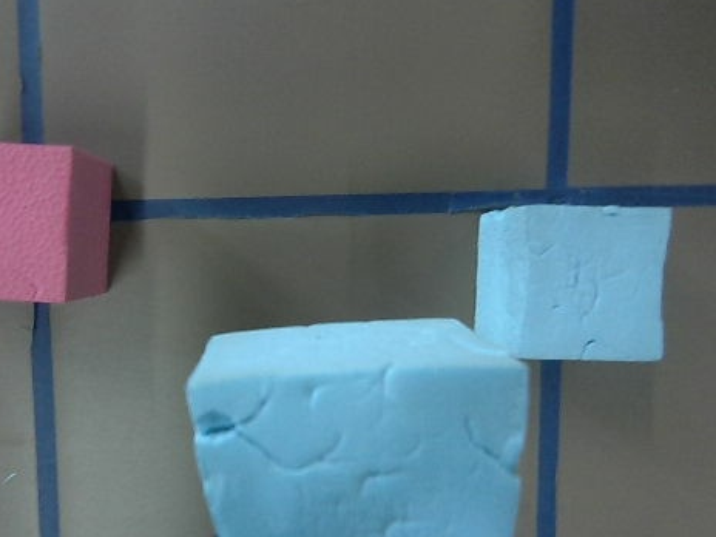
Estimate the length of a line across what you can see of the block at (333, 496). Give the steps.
Actual size: about 5.7 cm
Edges: (206, 496), (517, 496)
Size in pixels = 517 - 206 = 311 px
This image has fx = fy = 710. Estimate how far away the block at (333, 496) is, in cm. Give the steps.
Depth = focal length * actual size / size in pixels = 710 * 5.7 / 311 = 13.0 cm
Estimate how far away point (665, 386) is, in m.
0.34
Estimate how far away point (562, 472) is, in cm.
34.4
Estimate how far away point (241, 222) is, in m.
0.33
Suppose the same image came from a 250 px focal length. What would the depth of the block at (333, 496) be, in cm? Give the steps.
Depth = focal length * actual size / size in pixels = 250 * 5.7 / 311 = 4.6 cm
